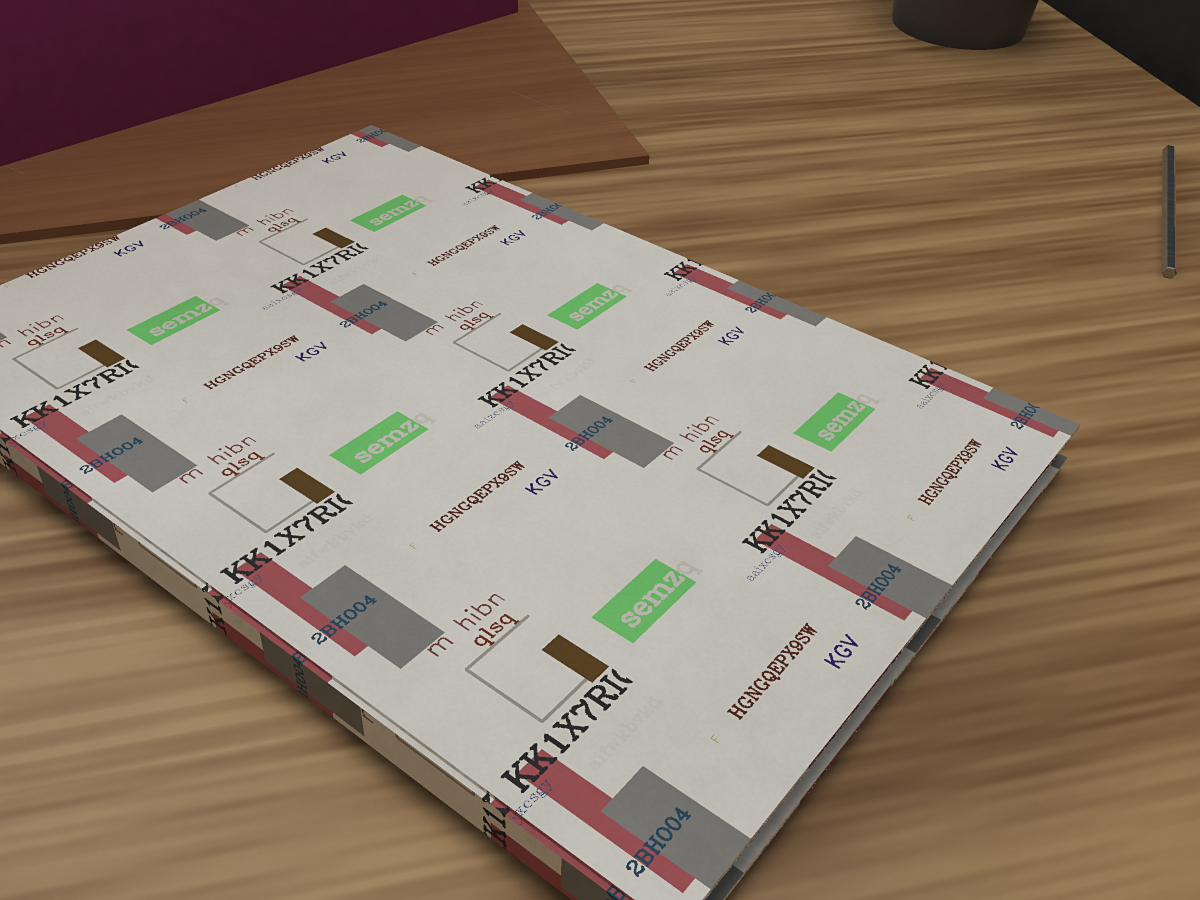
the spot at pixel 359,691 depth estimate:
19.3 centimeters
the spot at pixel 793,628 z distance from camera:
20.6 centimeters
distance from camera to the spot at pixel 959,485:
23.7 centimeters
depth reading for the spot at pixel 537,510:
22.7 centimeters
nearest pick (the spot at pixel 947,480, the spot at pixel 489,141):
the spot at pixel 947,480
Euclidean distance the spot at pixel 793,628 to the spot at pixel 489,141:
21.6 centimeters
